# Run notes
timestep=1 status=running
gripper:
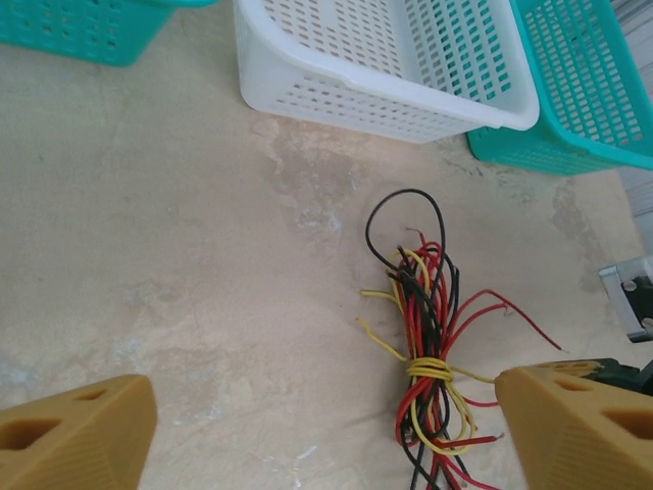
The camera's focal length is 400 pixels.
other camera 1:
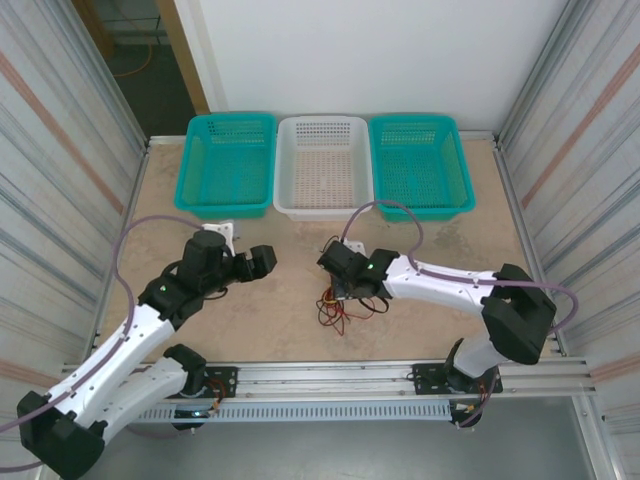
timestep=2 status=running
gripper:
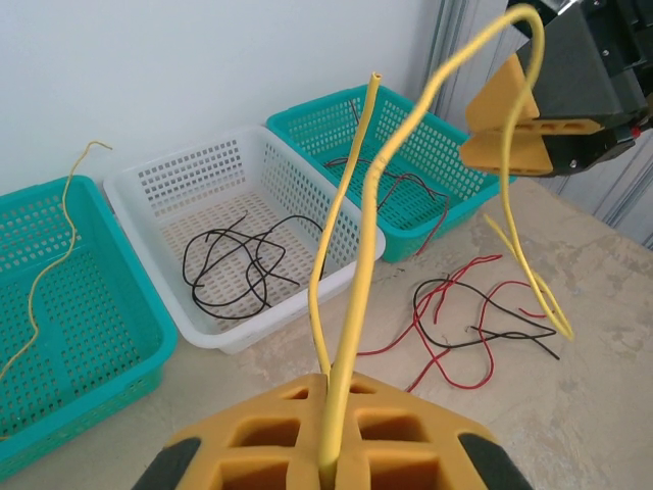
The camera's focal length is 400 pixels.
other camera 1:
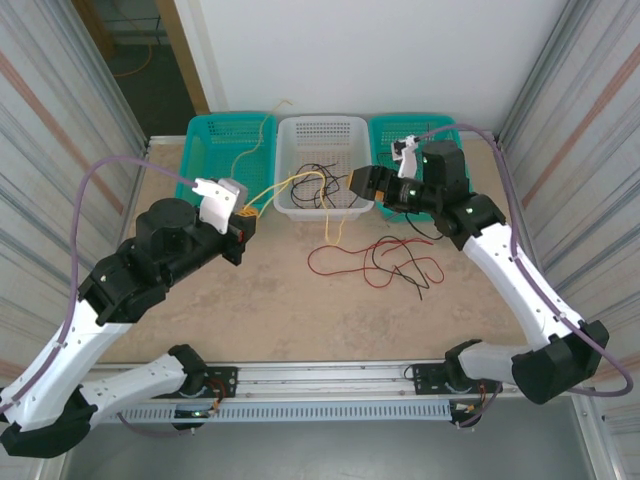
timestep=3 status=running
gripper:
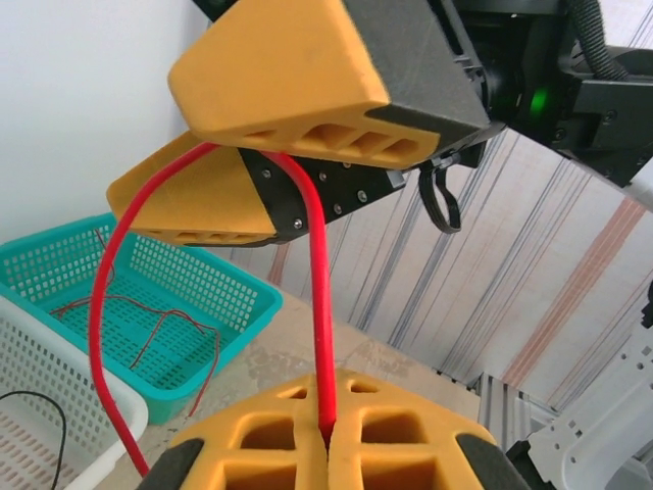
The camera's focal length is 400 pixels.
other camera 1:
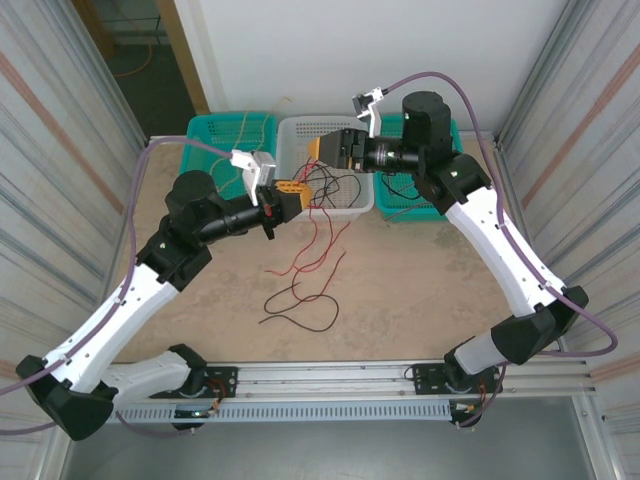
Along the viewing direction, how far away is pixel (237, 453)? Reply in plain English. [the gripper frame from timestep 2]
Relative to the camera, pixel (237, 453) sits at a depth of 6 cm.
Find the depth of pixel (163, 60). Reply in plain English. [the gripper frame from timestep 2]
The range from the camera to pixel (163, 60) is 61 cm.
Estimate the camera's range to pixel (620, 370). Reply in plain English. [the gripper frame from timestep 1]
The scene depth at pixel (620, 370) is 22 cm.
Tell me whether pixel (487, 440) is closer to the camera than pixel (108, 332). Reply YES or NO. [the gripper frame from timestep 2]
YES.
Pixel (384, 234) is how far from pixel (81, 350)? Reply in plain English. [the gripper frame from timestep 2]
The direct distance between pixel (81, 350) and pixel (384, 234) works out to 41 cm.
